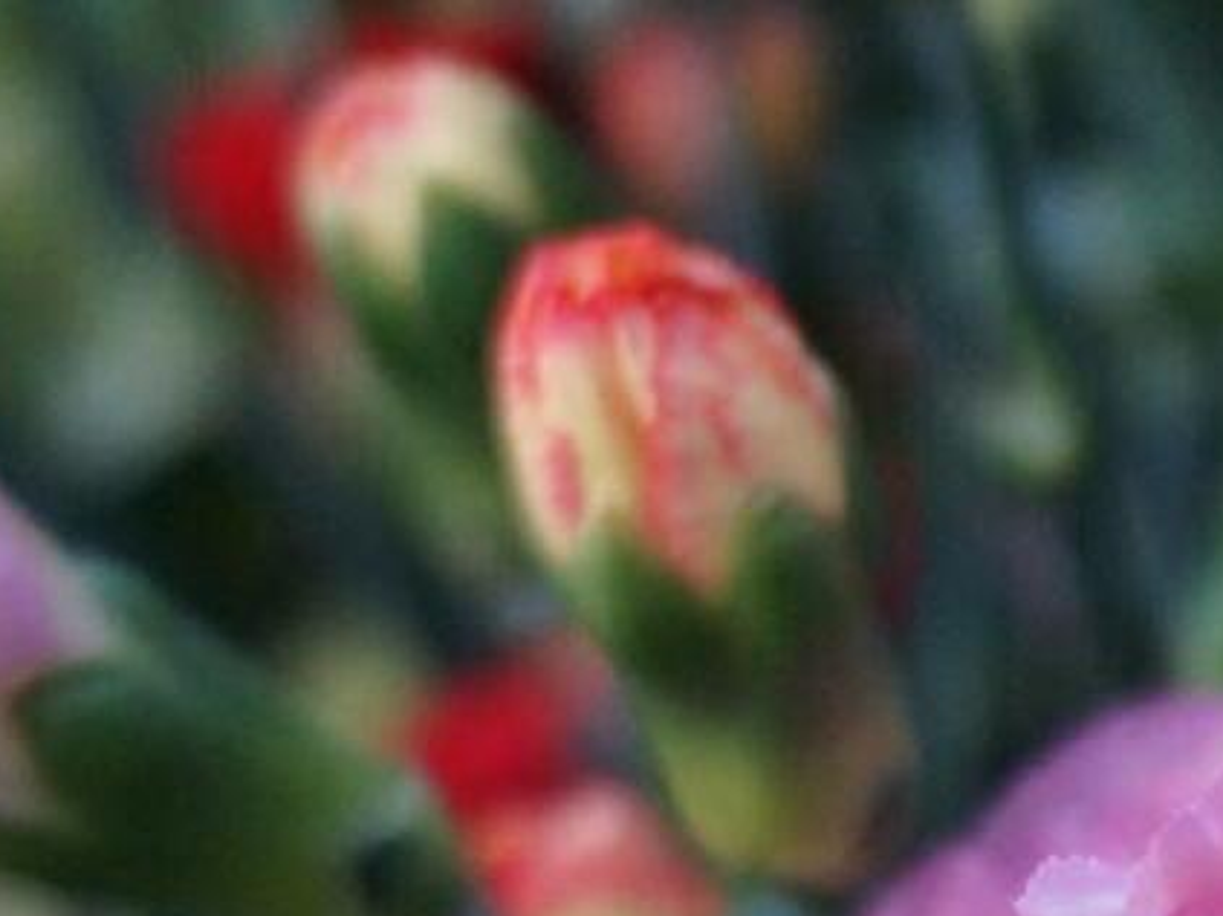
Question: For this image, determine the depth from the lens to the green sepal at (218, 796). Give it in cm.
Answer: 31 cm

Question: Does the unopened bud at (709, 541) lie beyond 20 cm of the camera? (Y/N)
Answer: Y

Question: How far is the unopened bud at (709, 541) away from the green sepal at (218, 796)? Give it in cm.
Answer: 3 cm

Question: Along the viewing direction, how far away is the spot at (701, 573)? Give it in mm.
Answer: 306 mm

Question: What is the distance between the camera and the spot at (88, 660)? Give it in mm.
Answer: 312 mm

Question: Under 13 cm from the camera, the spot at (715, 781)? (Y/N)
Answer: N

